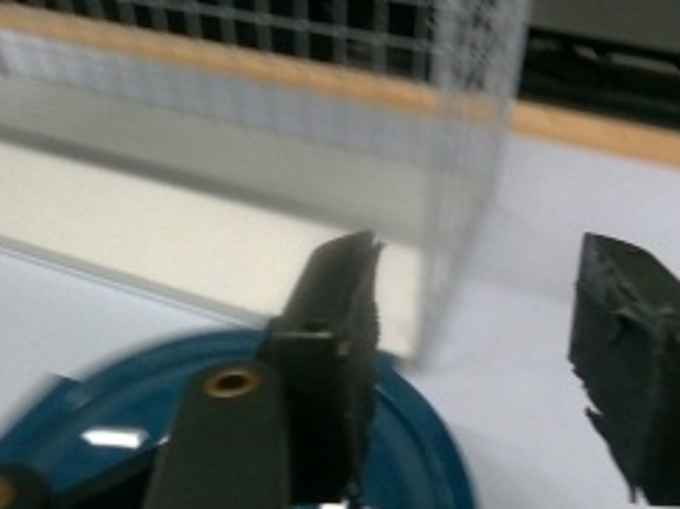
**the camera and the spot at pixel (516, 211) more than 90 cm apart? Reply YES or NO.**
NO

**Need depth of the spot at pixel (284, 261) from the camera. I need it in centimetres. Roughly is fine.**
roughly 33 cm

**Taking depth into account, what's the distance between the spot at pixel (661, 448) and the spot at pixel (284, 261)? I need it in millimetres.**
roughly 270 mm

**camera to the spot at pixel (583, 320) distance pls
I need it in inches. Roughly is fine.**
roughly 4 in

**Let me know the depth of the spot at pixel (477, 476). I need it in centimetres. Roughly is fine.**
roughly 25 cm

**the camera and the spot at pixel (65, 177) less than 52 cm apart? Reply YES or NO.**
YES

